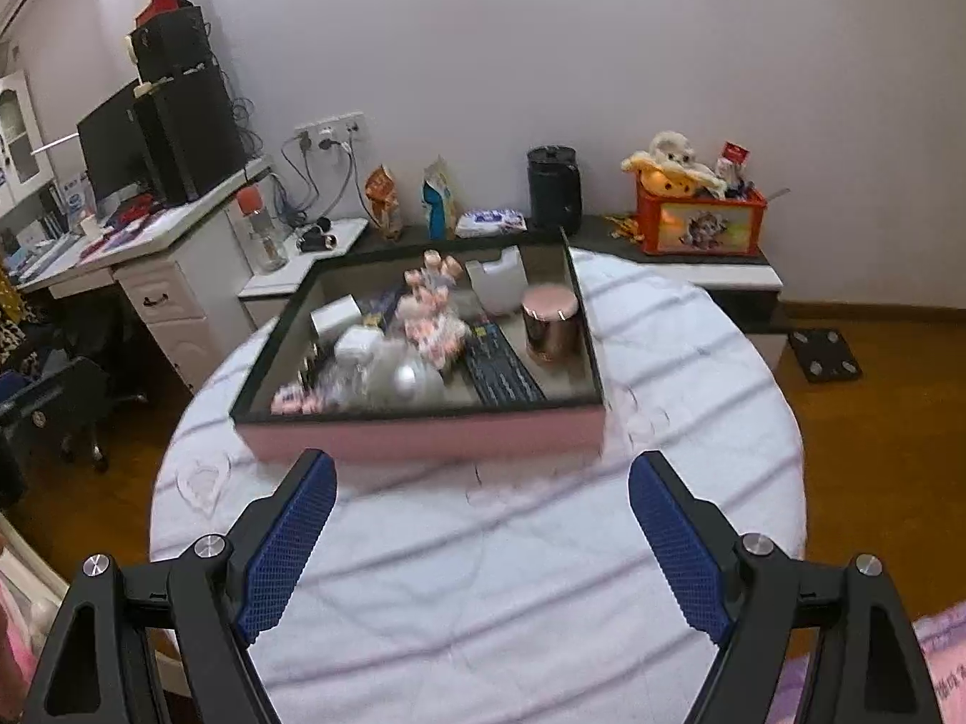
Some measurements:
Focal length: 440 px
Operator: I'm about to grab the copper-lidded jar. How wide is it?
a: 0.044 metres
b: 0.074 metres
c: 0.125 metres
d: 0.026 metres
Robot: a
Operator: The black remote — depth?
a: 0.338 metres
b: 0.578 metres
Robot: a
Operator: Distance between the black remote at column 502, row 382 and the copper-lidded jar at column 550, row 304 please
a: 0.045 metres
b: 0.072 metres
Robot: b
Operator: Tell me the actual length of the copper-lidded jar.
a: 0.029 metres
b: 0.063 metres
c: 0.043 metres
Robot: b
